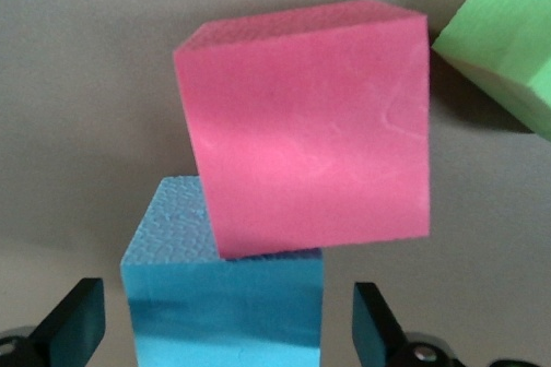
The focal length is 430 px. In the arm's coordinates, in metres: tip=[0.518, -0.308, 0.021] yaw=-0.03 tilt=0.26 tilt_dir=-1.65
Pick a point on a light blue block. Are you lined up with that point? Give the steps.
Light blue block: at (226, 330)
Going straight down, the gripper lands at: (229, 303)
Offset right in the picture: about 0.003 m
Offset up in the picture: about 0.015 m, ignoring height (the point only appears below the landing spot because of the viewpoint)
Picture right, in the arm's axes = (cos(yaw), sin(yaw)) = (cos(-0.03), sin(-0.03)) = (1.000, -0.030)
Picture up, in the arm's axes = (-sin(yaw), cos(yaw)) = (0.030, 1.000)
Move = offset right * picture right + offset up * picture up = 0.003 * (1.000, -0.030) + 0.015 * (0.030, 1.000) = (0.003, 0.015) m
New position = tip + move = (0.518, -0.308) + (0.003, 0.015) = (0.521, -0.293) m
Distance to move = sqrt(0.003^2 + 0.015^2) = 0.015 m
Lined up (within 0.02 m)? 0.015 < 0.02, so yes
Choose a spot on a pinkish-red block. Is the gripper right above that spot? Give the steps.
Pinkish-red block: at (304, 101)
Going straight down, the gripper lands at: (229, 303)
Offset right in the picture: about 0.024 m
Offset up in the picture: about 0.089 m
Picture right, in the arm's axes = (cos(yaw), sin(yaw)) = (cos(-0.03), sin(-0.03)) = (1.000, -0.030)
Picture up, in the arm's axes = (-sin(yaw), cos(yaw)) = (0.030, 1.000)
Move = offset right * picture right + offset up * picture up = 0.024 * (1.000, -0.030) + 0.089 * (0.030, 1.000) = (0.027, 0.088) m
New position = tip + move = (0.518, -0.308) + (0.027, 0.088) = (0.545, -0.220) m
Distance to move = sqrt(0.027^2 + 0.088^2) = 0.092 m
Lined up (within 0.02 m)? 0.092 >= 0.02, so no
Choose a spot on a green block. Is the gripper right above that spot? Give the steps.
Green block: at (523, 37)
Going straight down, the gripper lands at: (229, 303)
Offset right in the picture: about 0.083 m
Offset up in the picture: about 0.102 m
Picture right, in the arm's axes = (cos(yaw), sin(yaw)) = (cos(-0.03), sin(-0.03)) = (1.000, -0.030)
Picture up, in the arm's axes = (-sin(yaw), cos(yaw)) = (0.030, 1.000)
Move = offset right * picture right + offset up * picture up = 0.083 * (1.000, -0.030) + 0.102 * (0.030, 1.000) = (0.086, 0.100) m
New position = tip + move = (0.518, -0.308) + (0.086, 0.100) = (0.604, -0.208) m
Distance to move = sqrt(0.086^2 + 0.100^2) = 0.132 m
Lined up (within 0.02 m)? 0.132 >= 0.02, so no
